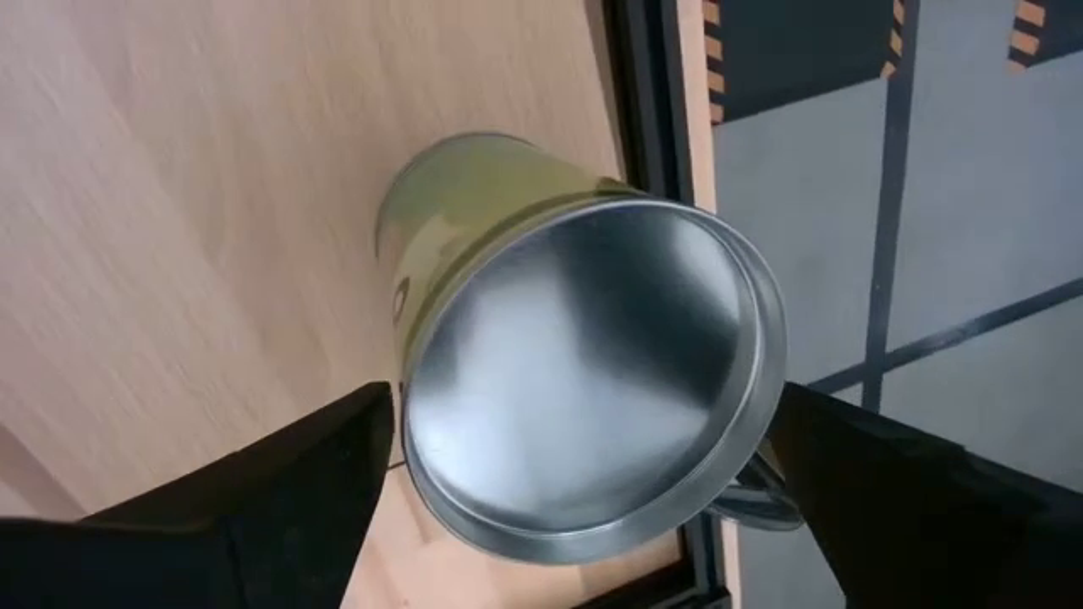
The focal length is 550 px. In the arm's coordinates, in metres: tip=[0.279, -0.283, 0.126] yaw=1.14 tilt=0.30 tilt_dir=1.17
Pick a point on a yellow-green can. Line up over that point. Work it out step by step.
Yellow-green can: pixel (576, 364)
Going straight down, the gripper lands at: (558, 359)
Gap right in the picture ≈ 0.004 m
Gap up in the picture ≈ -0.001 m
Picture right, in the arm's axes = (cos(yaw), sin(yaw)) = (cos(1.14), sin(1.14)) = (0.418, 0.909)
Picture up, in the arm's axes = (-sin(yaw), cos(yaw)) = (-0.909, 0.418)
Move = gap right × picture right + gap up × picture up = 0.004 × (0.418, 0.909) + (-0.001) × (-0.909, 0.418) = (0.003, 0.003) m
New position = tip + move = (0.279, -0.283) + (0.003, 0.003) = (0.282, -0.280) m
Distance to move = √(0.003² + 0.003²) = 0.004 m
Lined up to begin with (within 0.02 m)? 0.004 < 0.02, so yes
